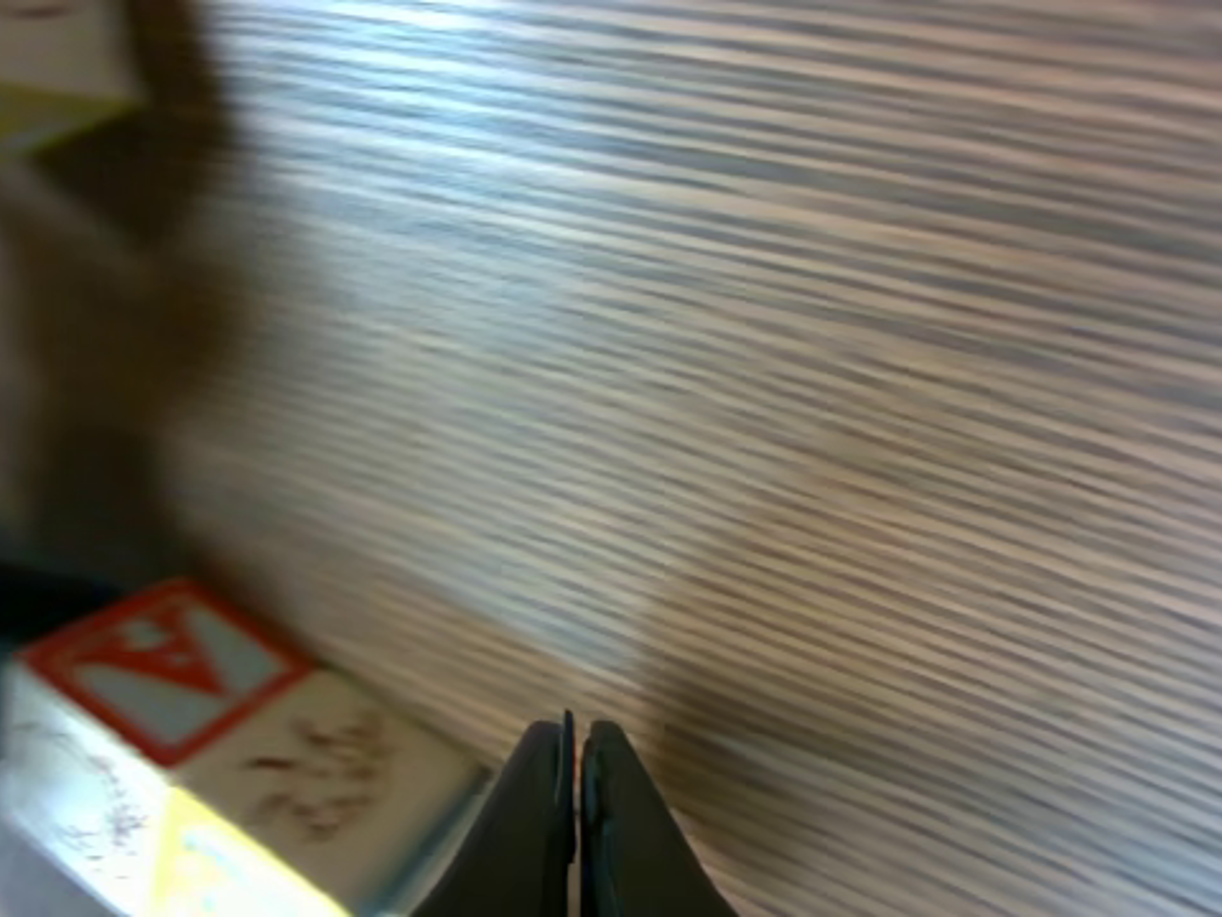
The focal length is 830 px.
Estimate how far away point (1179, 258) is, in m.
0.071
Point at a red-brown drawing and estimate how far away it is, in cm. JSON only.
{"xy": [332, 778], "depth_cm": 10.9}
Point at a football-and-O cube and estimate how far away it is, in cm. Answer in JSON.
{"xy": [222, 785], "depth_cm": 10.3}
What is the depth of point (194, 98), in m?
0.108
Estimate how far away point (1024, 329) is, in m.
0.078
